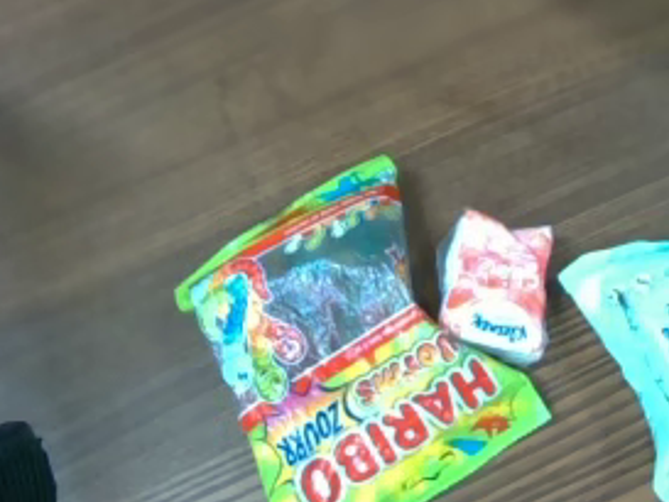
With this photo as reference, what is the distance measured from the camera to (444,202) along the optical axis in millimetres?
458

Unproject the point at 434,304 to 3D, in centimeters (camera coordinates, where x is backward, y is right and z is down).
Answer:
(-43.8, 5.6, 2.9)

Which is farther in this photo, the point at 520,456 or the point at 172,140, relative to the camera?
the point at 172,140

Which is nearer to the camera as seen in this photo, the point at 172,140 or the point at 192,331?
the point at 192,331

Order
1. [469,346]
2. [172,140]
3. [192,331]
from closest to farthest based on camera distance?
[469,346]
[192,331]
[172,140]

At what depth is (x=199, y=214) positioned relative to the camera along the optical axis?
1.573 feet

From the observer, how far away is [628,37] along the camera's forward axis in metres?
0.477

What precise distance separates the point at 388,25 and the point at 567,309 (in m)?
0.217

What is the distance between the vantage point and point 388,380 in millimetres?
393

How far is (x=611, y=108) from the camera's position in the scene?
1.512ft

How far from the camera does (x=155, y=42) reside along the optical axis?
0.530m

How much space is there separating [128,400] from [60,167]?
154 millimetres

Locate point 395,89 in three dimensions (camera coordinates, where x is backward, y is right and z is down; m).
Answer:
(-0.489, 0.038, -0.100)

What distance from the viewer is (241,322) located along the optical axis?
16.23 inches

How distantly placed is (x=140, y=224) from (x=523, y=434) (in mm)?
248

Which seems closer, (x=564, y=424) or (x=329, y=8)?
(x=564, y=424)

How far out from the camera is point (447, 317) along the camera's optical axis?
0.397m

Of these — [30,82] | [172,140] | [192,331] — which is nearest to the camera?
[192,331]

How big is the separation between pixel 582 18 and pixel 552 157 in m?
0.104

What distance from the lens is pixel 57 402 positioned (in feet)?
1.485

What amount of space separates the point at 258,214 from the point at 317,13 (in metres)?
0.145

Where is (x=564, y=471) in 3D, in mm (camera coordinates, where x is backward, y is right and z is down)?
(-396, 116, 111)

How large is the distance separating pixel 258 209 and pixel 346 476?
0.164m
